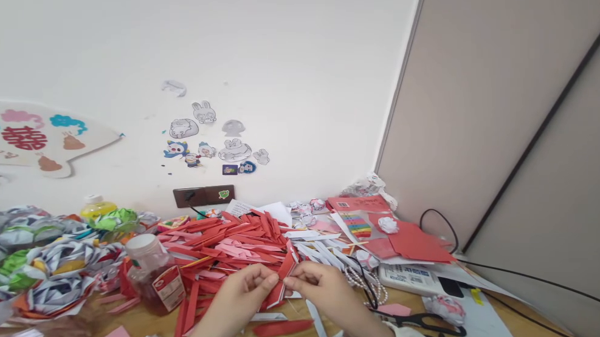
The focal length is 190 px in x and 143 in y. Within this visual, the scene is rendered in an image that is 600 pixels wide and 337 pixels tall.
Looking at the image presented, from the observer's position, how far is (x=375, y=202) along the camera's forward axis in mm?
719

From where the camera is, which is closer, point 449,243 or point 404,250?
point 404,250

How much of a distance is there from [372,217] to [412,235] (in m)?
0.113

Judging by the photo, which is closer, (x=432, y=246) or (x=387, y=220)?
(x=432, y=246)

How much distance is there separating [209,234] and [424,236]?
1.869 ft

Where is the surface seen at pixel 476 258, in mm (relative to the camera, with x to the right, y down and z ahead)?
(414, 284, 486)

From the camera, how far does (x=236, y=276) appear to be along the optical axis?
24.5cm

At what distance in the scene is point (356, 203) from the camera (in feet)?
2.235

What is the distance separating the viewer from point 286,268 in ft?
0.866

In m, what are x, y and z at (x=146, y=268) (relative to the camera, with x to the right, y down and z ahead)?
(-0.252, 0.217, 0.300)

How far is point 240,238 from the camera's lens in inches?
18.32

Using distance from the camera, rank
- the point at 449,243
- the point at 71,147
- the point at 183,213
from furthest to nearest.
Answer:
the point at 183,213
the point at 449,243
the point at 71,147

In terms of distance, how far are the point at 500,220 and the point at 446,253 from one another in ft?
0.482

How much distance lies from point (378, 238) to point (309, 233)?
0.190 metres

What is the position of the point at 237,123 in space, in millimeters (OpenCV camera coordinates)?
(-172, -162, 518)

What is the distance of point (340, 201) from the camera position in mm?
672

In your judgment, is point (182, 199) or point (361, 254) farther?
point (182, 199)

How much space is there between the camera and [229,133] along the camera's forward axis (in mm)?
525

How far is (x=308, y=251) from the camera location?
1.484 feet

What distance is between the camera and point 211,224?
524 mm

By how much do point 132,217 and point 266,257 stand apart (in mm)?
284

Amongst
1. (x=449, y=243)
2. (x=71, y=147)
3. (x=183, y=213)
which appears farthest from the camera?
(x=183, y=213)

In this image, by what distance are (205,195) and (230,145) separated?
230 mm
